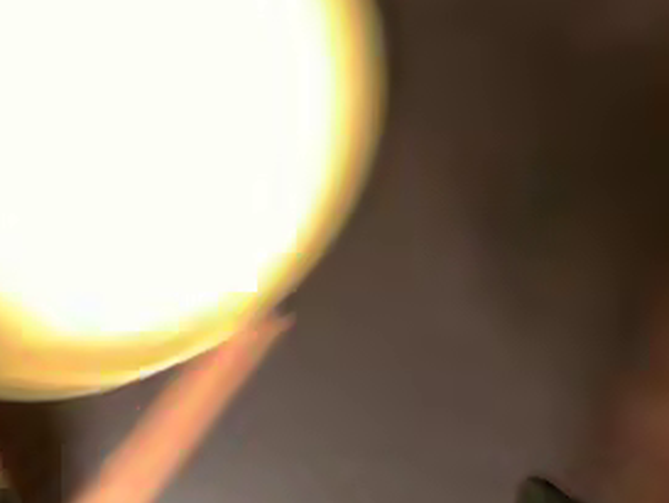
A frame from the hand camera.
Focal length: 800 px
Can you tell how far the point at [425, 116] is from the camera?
The camera is 26.5 cm from the point at [425, 116].
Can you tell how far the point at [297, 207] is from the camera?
The camera is 25.5 cm from the point at [297, 207].
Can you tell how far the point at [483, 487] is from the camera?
The camera is 25.0 cm from the point at [483, 487].
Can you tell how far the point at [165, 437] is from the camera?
The camera is 25.4 cm from the point at [165, 437].
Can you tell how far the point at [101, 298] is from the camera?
The camera is 25.8 cm from the point at [101, 298].
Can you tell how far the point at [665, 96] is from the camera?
The camera is 26.3 cm from the point at [665, 96].
